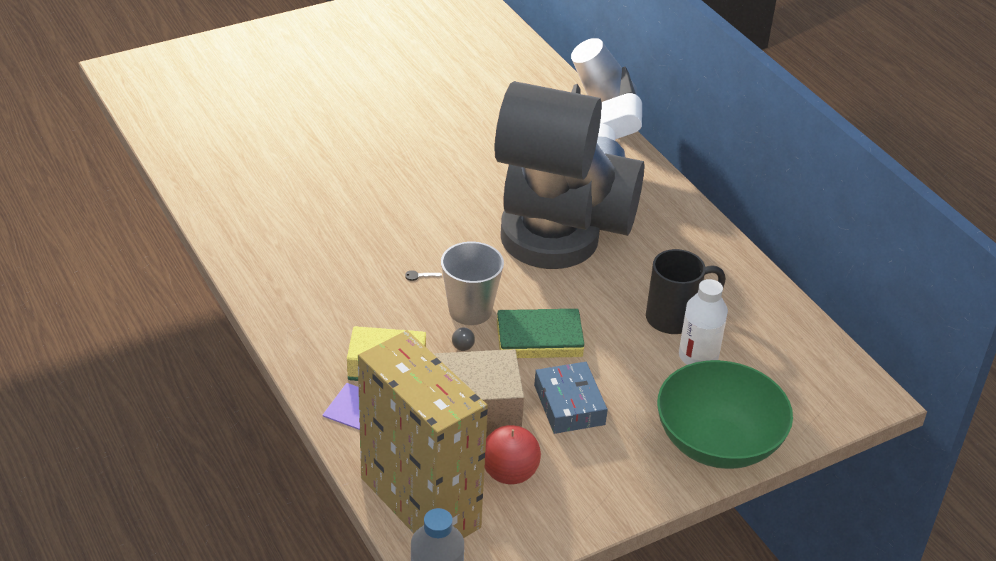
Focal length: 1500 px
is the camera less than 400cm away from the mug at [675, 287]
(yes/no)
Yes
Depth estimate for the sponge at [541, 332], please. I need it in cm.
Estimated at 196cm.
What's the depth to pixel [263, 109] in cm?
It's roughly 236cm from the lens.
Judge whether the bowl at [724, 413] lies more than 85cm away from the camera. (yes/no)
Yes
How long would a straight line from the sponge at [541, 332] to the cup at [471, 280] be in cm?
Roughly 13cm in a straight line.
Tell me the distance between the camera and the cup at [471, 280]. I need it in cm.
Around 203cm.
